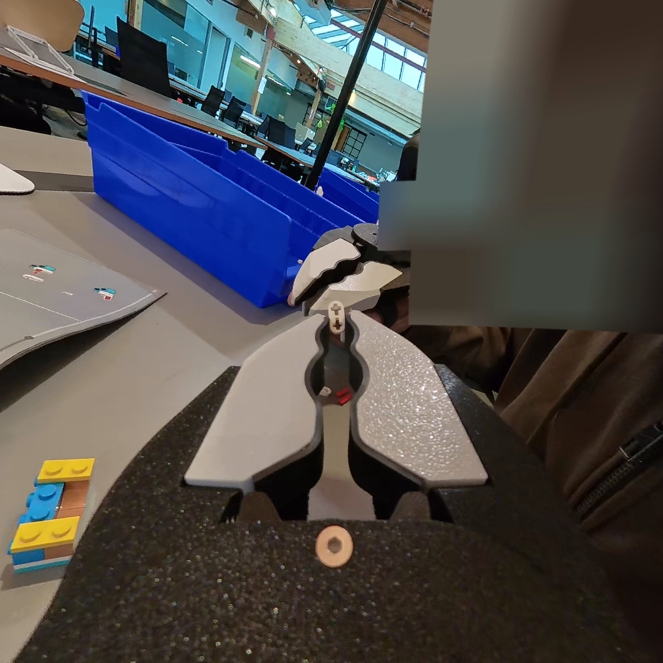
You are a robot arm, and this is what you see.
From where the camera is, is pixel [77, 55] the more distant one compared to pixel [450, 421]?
yep

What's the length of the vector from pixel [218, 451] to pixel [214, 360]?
18.0 centimetres

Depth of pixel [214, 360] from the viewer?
23.8 centimetres

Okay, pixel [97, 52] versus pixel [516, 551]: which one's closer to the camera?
pixel [516, 551]

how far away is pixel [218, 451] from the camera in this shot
6.9 centimetres

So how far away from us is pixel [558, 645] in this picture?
3.8 centimetres

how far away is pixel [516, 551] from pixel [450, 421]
2.9 centimetres

